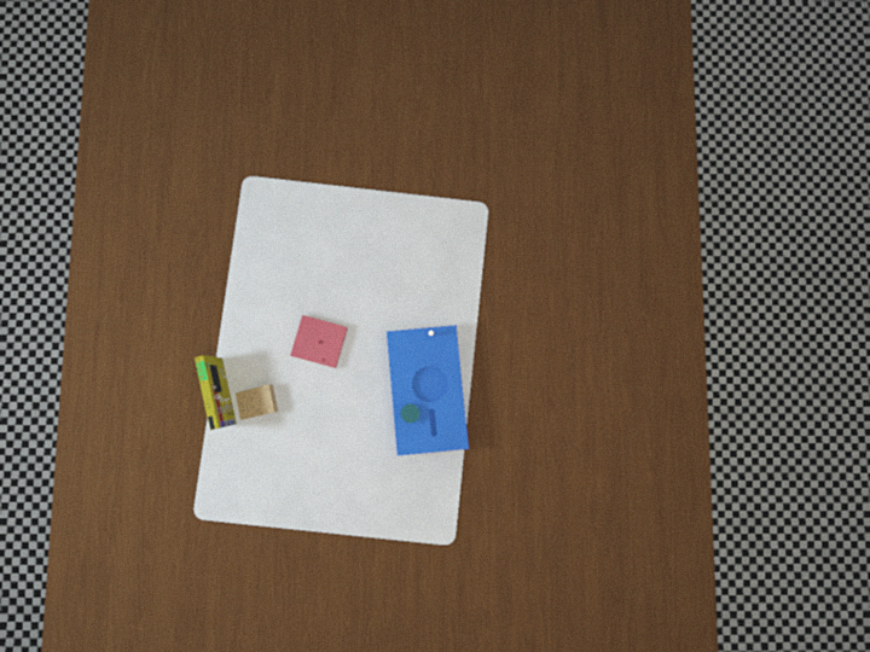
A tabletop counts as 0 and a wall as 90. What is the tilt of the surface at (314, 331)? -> 0 deg.
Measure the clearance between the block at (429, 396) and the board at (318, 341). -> 2.3 in.
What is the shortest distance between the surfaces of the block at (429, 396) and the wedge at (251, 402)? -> 6.7 in.
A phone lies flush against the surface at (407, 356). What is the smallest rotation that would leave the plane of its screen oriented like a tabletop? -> 0 deg.
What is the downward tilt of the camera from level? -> 84 deg.
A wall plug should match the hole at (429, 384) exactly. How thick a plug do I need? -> 2.0 in.
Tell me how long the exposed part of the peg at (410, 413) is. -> 0.4 in.
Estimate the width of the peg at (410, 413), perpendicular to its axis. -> 1.1 in.
